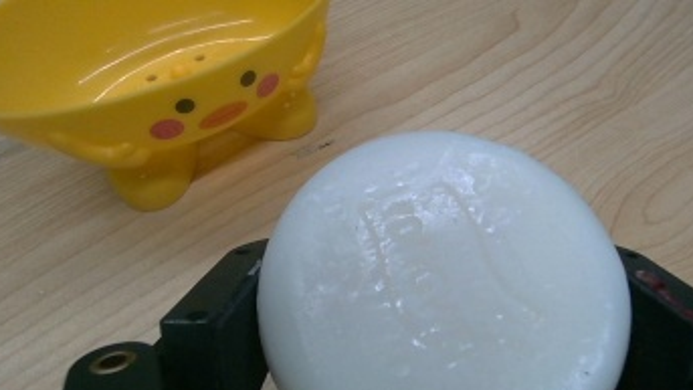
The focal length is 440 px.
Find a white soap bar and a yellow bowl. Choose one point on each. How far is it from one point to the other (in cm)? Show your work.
White soap bar: pixel (443, 298), depth ~ 6.9 cm
Yellow bowl: pixel (110, 79), depth ~ 16.4 cm
Difference in the image plane ~ 13.4 cm
Depth difference = 16.4 - 6.9 = 9.5 cm
Distance = sqrt(difference in the image plane**2 + depth difference**2) = sqrt(13.4**2 + 9.5**2) = 16.4 cm
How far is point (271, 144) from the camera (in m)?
0.188
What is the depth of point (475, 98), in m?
0.206
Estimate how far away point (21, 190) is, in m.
0.172
